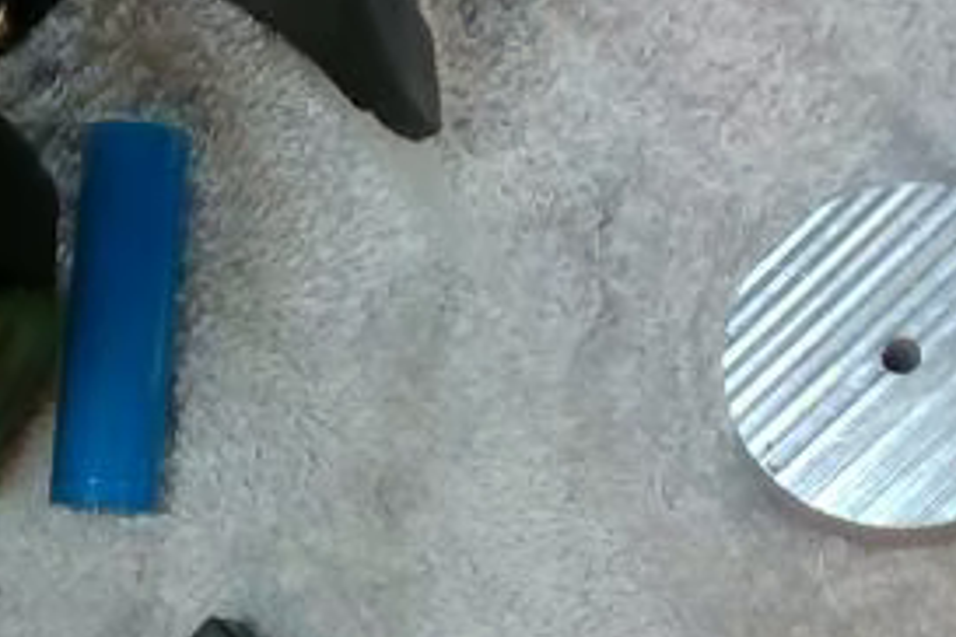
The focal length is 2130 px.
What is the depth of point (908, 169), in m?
0.330
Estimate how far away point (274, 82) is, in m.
0.362
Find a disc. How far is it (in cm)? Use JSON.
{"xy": [901, 358], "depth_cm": 30.3}
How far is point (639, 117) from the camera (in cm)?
34.3
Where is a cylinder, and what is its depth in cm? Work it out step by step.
Pixel: (124, 313)
Endpoints: (106, 508), (140, 125)
Size in pixels = √((140 − 106)² + (508 − 125)²) = 385 px
True size ≈ 6.4 cm
Distance from the camera = focal length × true size / size in pixels = 2130 × 6.4 / 385 = 35.4 cm
